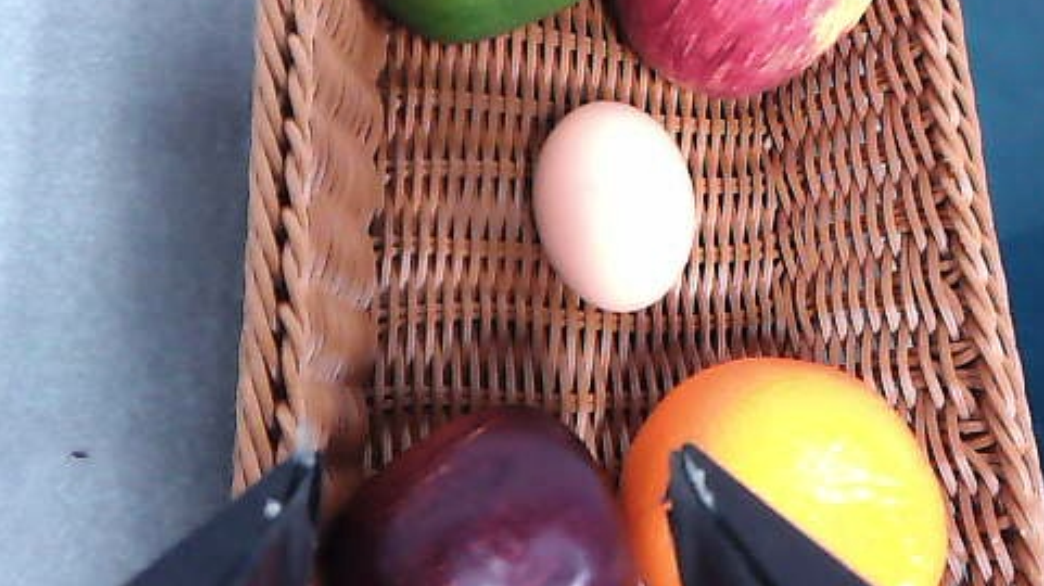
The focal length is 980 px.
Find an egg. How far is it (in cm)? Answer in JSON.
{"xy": [615, 189], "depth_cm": 25.8}
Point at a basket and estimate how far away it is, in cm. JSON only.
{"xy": [406, 307], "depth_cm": 27.4}
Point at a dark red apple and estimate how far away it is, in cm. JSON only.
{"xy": [480, 580], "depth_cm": 20.0}
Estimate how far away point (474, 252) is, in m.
0.28
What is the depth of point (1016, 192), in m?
0.35
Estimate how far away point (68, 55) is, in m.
0.28
